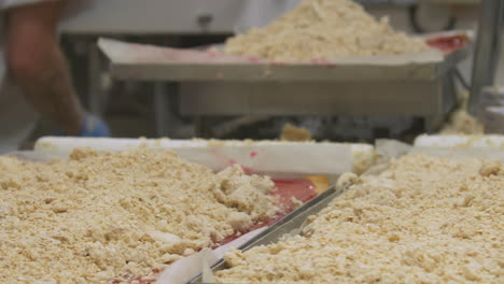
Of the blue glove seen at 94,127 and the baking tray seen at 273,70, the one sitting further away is the blue glove.
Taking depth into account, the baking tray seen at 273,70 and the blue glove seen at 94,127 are 0.6 m apart.
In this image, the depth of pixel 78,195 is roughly 1.3 m.
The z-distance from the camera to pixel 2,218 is 1.2 m.
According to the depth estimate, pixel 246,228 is 1.3 m from the camera.
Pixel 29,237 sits 1.2 m from the camera.
